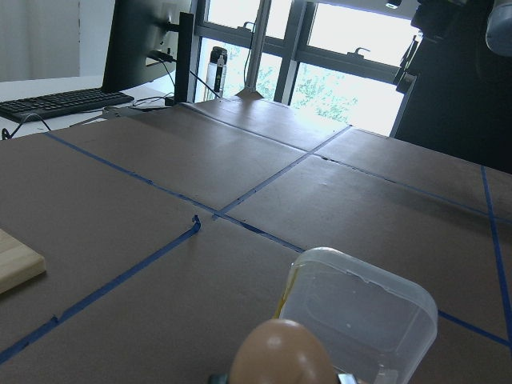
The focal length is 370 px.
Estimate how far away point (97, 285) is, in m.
0.38
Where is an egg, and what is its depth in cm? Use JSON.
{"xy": [280, 354], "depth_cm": 14.6}
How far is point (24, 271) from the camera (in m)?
0.37
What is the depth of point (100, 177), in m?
0.59
